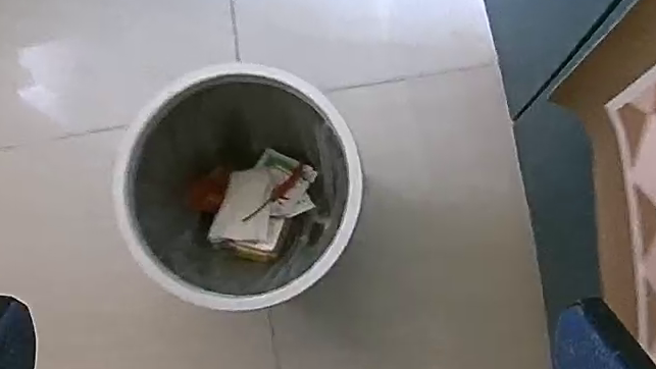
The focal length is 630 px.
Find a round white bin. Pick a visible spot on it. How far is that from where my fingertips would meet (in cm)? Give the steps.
Where the fingertips would meet: pixel (297, 290), depth ≈ 12.9 cm
Round white bin: pixel (215, 117), depth ≈ 69.8 cm
Forward = object depth - fingertip depth = 69.8 - 12.9 = 56.9 cm
Right of the fingertips ≈ -8.6 cm
Down from the fingertips ≈ -3.8 cm
Straight-line distance = √(forward² + right² + down²) = √(56.9² + (-8.6)² + (-3.8)²) = 57.7 cm
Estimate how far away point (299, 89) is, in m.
0.622
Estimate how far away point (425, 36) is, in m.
0.878
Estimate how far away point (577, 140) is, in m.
0.521
